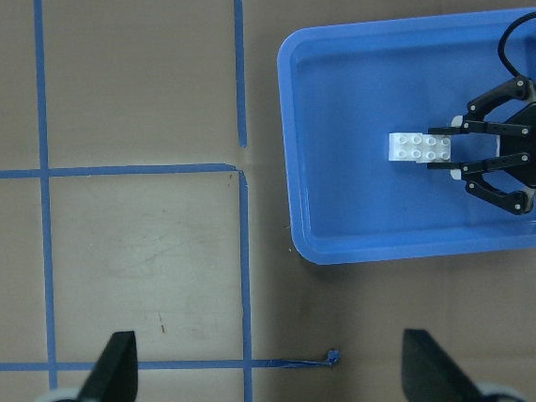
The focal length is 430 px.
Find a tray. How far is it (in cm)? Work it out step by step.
Location: (387, 250)
Endpoints: (403, 20), (422, 256)
Span in pixels = sqrt((422 - 403)^2 + (256 - 20)^2) = 237 px
Real span ≈ 26.3 cm
Distance from the camera = focal length * real span / span in pixels = 430 * 26.3 / 237 = 47.7 cm
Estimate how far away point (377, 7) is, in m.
0.51
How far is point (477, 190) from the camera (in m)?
0.45
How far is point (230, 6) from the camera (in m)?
0.52
